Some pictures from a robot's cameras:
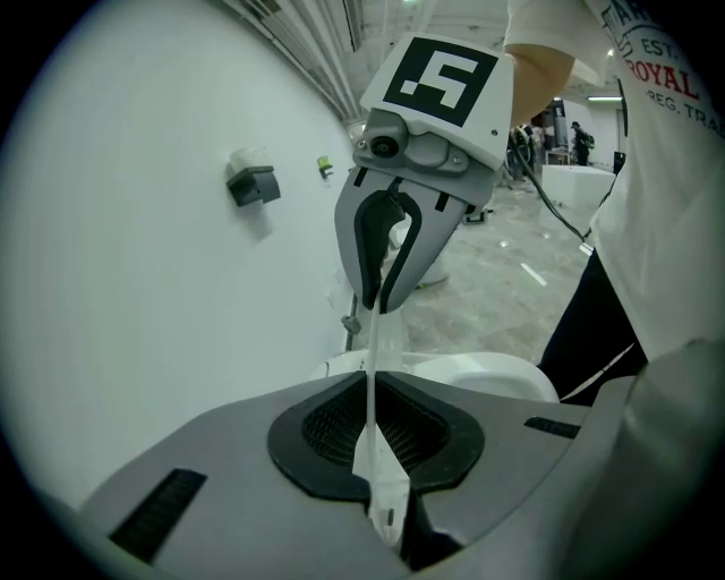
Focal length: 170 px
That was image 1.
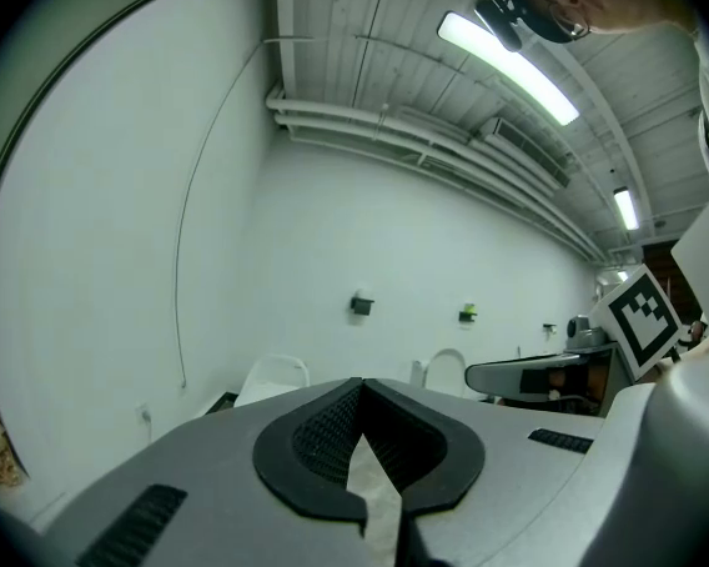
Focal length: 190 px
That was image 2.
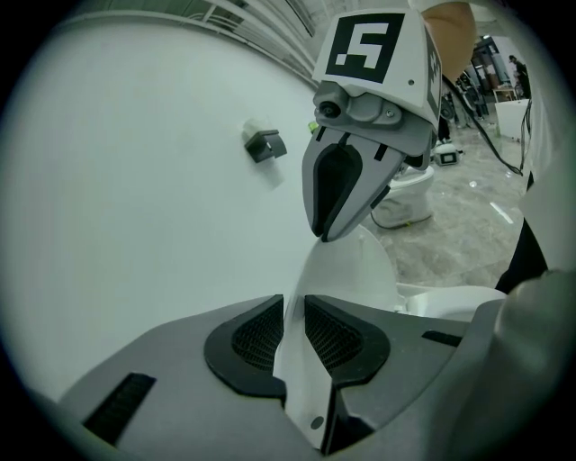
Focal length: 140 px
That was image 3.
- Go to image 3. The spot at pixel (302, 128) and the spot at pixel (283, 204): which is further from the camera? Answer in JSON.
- {"value": "spot at pixel (302, 128)"}
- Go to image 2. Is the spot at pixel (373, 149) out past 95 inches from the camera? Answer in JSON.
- {"value": false}
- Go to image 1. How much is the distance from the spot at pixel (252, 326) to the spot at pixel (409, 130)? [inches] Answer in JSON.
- {"value_in": 23.2}
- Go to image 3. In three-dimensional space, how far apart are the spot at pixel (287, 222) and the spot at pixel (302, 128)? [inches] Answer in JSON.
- {"value_in": 43.2}
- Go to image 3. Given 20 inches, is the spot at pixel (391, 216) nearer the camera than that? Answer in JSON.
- {"value": false}
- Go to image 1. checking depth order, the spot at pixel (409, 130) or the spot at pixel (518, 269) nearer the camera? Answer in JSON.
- {"value": "spot at pixel (409, 130)"}
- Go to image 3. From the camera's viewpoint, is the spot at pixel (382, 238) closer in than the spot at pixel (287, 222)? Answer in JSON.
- {"value": false}
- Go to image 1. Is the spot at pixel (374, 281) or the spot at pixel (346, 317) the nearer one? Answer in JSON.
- {"value": "spot at pixel (374, 281)"}
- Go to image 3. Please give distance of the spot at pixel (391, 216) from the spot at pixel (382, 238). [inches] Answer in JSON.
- {"value_in": 9.0}
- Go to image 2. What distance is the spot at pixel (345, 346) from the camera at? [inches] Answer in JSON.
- {"value_in": 62.6}
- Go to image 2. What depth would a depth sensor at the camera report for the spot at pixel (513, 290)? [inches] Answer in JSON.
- {"value_in": 76.1}
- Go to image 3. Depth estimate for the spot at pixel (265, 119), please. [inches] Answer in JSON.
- {"value_in": 21.3}
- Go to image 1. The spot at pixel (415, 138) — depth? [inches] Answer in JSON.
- {"value_in": 3.8}
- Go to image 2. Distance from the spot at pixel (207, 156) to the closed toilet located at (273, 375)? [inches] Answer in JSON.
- {"value_in": 54.8}
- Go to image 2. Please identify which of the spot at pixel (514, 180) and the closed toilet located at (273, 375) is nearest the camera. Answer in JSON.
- {"value": "closed toilet located at (273, 375)"}
